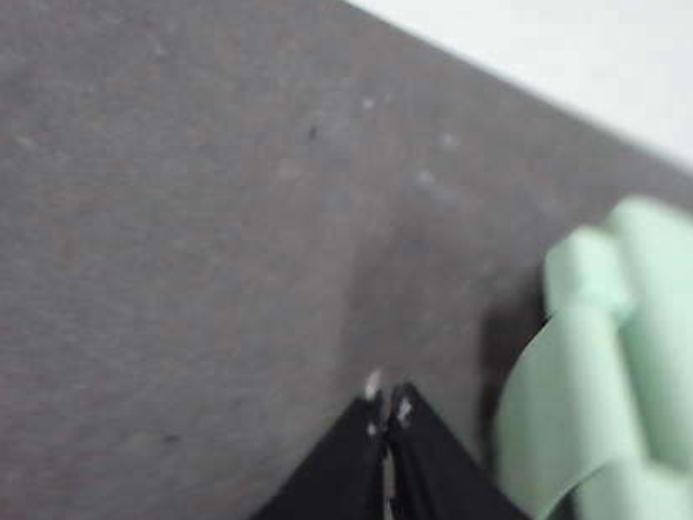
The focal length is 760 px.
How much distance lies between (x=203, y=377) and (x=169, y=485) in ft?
0.153

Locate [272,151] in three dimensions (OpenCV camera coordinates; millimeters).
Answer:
(-41, -61, 427)

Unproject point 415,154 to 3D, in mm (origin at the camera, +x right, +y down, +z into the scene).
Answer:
(45, -69, 499)

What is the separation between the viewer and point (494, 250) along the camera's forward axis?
1.449ft

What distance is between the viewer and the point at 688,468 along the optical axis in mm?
217

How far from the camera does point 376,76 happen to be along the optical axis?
22.61 inches

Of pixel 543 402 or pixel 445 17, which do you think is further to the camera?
pixel 445 17

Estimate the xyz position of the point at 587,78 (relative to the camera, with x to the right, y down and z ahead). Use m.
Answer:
(0.225, -0.169, 0.698)

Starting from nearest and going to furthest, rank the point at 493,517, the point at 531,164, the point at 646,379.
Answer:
the point at 493,517 → the point at 646,379 → the point at 531,164

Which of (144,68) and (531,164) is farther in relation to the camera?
(531,164)

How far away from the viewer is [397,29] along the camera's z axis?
0.680m

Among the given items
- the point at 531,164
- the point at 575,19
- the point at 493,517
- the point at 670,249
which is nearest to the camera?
the point at 493,517

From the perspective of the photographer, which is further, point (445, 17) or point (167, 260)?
point (445, 17)

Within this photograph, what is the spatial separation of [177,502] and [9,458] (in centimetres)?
5.1

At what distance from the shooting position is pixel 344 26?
63.0cm

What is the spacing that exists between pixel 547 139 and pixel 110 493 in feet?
1.564

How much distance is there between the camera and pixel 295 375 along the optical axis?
12.02 inches

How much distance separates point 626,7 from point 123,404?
57.6 centimetres

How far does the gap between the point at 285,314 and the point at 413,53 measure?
0.387 meters

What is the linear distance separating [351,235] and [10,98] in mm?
174

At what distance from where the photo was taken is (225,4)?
564 mm

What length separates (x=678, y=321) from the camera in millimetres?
269

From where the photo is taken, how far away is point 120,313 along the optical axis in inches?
11.59
